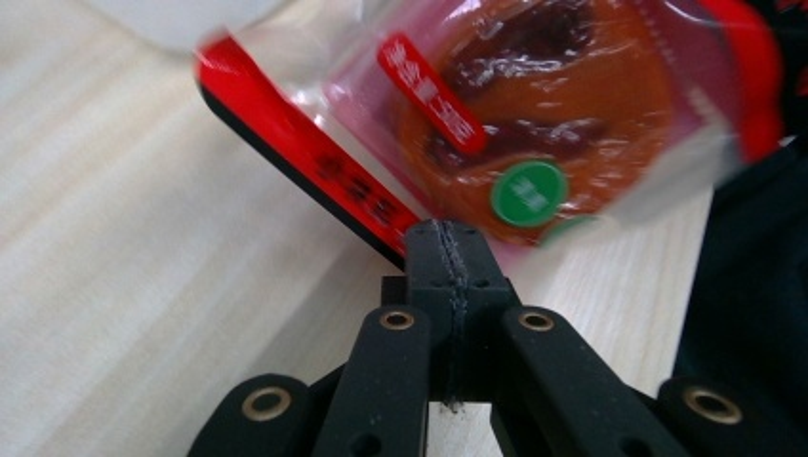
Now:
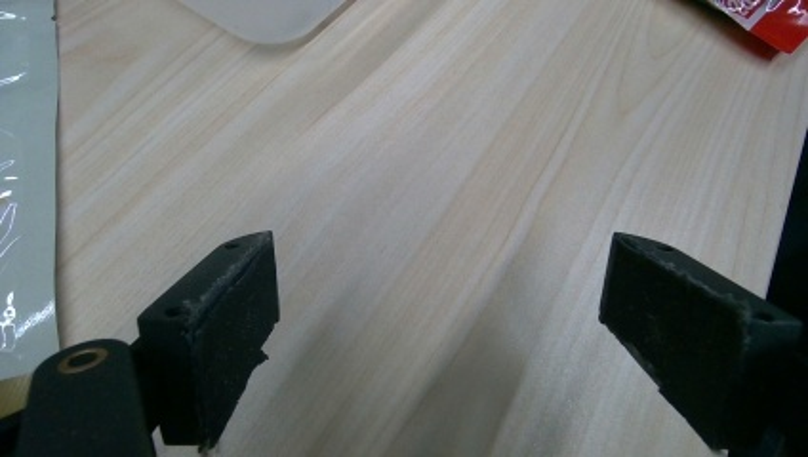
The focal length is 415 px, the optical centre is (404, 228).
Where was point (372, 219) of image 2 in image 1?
[301, 253]
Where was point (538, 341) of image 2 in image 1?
hidden
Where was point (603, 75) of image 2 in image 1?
hidden
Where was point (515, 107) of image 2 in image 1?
hidden
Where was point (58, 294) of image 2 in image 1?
out of view
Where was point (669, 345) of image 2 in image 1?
on the gripper
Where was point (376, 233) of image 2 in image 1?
[305, 267]
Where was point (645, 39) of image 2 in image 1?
hidden
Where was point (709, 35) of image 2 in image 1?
hidden
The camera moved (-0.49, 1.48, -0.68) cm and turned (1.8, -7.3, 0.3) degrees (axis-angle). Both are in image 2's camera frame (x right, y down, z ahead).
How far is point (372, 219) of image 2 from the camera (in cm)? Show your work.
Same point in image 1: (301, 253)
Lens distortion: small
Corrected for the turn = (301, 253) rotated by (-1.8, 7.3, -0.3) degrees = (356, 266)
Disparity in y = 266 - 219 = 47 px
Pixels from centre = 266 - 228 = 38 px
Depth = (focal length * move down - pixels from centre * move ahead) / disparity = (415 * 1.48 - 38 * (-0.68)) / 47 = (614.2 - (-25.84)) / 47 = 640.04 / 47 = 13.6 cm
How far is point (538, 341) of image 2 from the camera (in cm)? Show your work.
Same point in image 1: hidden, so can't triangulate
Depth by eye: about 12.7 cm
